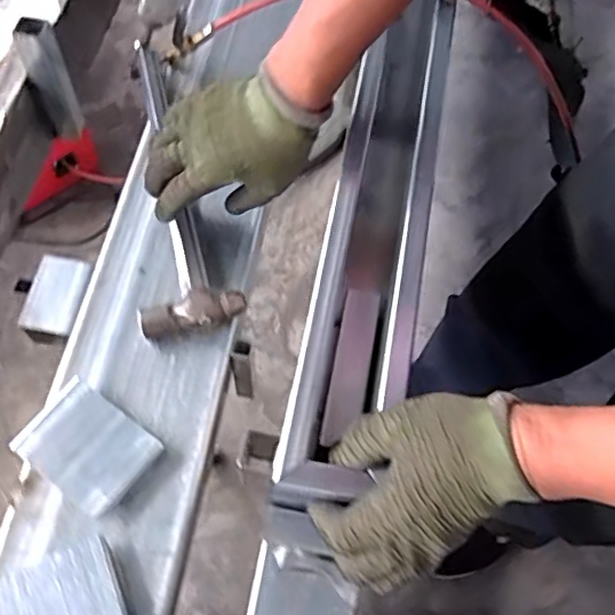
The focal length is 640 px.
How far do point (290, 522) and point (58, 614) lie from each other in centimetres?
18.2

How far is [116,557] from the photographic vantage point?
510 millimetres

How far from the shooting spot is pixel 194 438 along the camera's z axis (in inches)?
22.12

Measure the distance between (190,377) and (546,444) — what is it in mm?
320

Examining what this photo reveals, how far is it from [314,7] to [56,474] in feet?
1.37

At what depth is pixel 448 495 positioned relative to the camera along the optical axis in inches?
15.36

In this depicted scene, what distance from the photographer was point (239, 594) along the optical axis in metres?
1.13

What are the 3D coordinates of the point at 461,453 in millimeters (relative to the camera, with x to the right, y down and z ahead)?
(93, 88, 388)

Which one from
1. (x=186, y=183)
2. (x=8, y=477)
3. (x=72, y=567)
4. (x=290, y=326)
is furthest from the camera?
(x=290, y=326)

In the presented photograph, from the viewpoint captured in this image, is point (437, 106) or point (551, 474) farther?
point (437, 106)

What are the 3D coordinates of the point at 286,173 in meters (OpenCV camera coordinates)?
(-0.019, -0.118, 0.566)

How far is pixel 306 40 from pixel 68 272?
0.31m

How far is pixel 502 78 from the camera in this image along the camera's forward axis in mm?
1674

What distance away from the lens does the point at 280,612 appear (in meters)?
0.48

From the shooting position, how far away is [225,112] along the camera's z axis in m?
0.54

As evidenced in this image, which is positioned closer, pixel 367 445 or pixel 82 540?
pixel 367 445

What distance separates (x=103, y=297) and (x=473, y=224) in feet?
3.59

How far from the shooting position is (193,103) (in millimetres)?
561

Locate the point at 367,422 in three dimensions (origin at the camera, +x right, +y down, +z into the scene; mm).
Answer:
(40, 76, 426)

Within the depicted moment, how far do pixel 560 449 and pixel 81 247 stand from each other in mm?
1253

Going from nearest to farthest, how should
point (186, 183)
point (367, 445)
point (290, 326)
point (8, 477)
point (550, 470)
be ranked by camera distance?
point (550, 470) < point (367, 445) < point (186, 183) < point (8, 477) < point (290, 326)

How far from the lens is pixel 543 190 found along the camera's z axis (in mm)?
1535
